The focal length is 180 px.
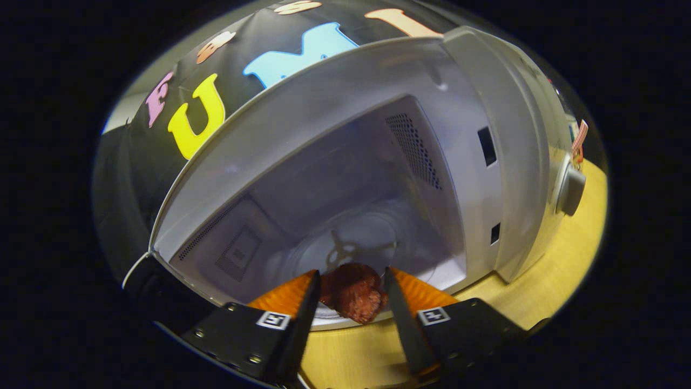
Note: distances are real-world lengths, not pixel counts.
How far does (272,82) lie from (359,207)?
45.9 cm

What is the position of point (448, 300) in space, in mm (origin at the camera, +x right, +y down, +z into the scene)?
(55, 64, 74)

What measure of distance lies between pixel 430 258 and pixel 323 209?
22.4cm

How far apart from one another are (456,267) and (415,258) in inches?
2.05

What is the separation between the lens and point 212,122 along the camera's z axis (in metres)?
0.373

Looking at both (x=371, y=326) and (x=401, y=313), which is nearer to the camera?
(x=401, y=313)

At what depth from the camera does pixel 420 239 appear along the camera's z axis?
193mm

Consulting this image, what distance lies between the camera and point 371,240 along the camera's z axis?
0.782 feet

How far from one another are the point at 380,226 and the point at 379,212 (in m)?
0.036

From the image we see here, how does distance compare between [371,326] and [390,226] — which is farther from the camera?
[390,226]

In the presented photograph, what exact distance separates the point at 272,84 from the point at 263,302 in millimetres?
547

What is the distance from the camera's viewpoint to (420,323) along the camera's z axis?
0.054m

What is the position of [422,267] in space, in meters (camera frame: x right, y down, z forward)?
(0.074, 0.077, 0.160)

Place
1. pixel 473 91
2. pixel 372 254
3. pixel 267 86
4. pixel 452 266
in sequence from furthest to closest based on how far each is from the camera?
1. pixel 267 86
2. pixel 372 254
3. pixel 452 266
4. pixel 473 91

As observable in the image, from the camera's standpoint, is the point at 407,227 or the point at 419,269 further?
the point at 407,227

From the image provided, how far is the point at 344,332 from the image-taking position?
14.6 centimetres

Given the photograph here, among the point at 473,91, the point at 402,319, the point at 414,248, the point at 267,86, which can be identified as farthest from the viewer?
the point at 267,86

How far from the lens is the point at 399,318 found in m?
0.078

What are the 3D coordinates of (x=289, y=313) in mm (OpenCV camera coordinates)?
(-32, 67, 71)

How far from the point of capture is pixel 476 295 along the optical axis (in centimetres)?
11.3

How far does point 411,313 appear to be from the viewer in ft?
0.220

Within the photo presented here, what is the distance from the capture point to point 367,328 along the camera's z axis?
5.52 inches

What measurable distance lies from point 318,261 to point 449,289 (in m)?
0.190
